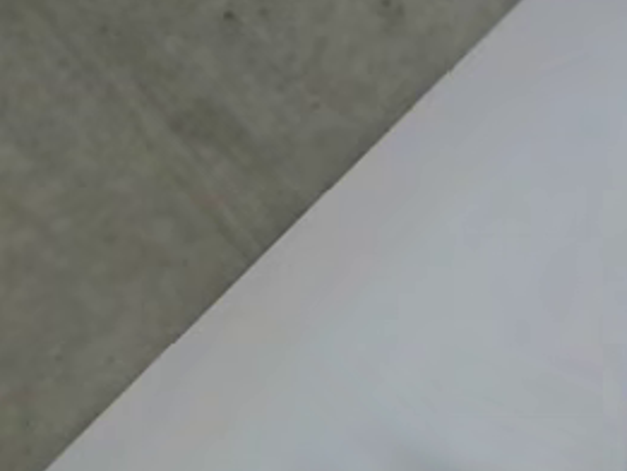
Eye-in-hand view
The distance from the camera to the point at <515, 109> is sixty-one centimetres.
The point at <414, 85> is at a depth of seventy-seven centimetres.
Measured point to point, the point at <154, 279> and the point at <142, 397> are nine centimetres apart.
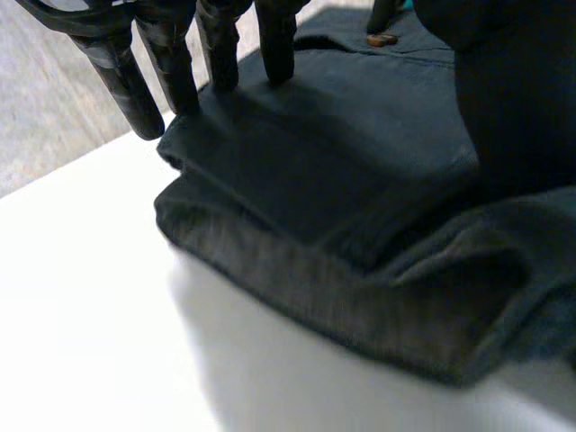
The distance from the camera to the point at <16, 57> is forty-eight centimetres.
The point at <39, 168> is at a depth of fifty-two centimetres.
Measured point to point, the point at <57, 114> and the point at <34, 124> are three centimetres apart.
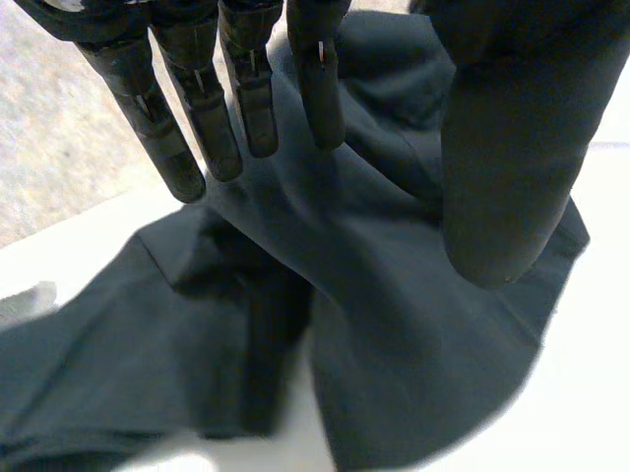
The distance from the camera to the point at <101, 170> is sixty-seven centimetres.
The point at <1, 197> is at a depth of sixty-two centimetres.
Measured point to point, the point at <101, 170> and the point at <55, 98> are thirteen centimetres apart.
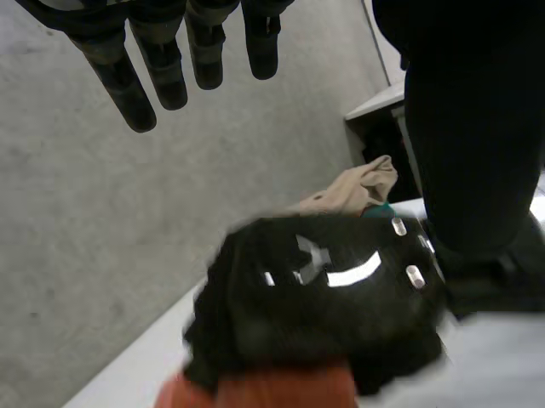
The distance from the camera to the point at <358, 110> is one hundred seventy-five centimetres.
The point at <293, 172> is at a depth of one hundred twenty-four centimetres.
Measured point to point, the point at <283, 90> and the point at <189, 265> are eighty centimetres apart.
